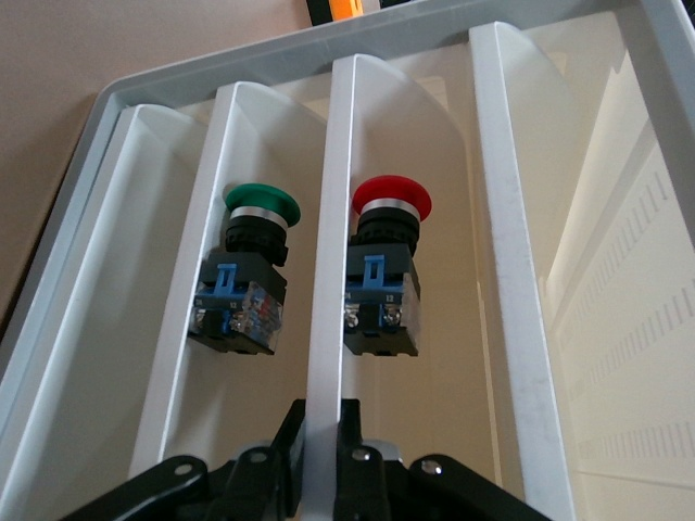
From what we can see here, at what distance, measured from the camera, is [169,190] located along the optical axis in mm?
241

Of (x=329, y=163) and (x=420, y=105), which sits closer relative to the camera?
(x=329, y=163)

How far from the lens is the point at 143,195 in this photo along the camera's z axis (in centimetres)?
22.8

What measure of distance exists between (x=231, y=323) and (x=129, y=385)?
7.7cm

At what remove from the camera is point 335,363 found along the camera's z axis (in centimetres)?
14.7

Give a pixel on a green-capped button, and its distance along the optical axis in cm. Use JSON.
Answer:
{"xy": [260, 254], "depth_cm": 18.4}

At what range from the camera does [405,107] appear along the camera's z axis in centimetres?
23.1

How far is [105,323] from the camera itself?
0.655 feet

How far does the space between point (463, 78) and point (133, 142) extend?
18.1cm

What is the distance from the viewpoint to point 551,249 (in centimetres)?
37.4

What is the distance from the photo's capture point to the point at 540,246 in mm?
371

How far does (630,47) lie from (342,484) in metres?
0.201

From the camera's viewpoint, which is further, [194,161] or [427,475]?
[194,161]

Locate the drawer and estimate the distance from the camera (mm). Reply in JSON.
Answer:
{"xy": [330, 217], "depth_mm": 175}

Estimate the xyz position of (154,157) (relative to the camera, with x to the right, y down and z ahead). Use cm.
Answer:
(-11.1, -6.1, 23.7)

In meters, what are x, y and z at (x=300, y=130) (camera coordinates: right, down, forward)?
(-0.029, -0.076, 0.238)

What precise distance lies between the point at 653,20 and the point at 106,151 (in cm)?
25.8

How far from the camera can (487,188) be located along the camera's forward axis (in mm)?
156

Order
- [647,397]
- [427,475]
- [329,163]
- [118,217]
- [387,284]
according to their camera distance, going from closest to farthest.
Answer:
[427,475]
[387,284]
[329,163]
[118,217]
[647,397]

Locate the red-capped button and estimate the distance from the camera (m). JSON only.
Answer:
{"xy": [389, 244], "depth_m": 0.174}
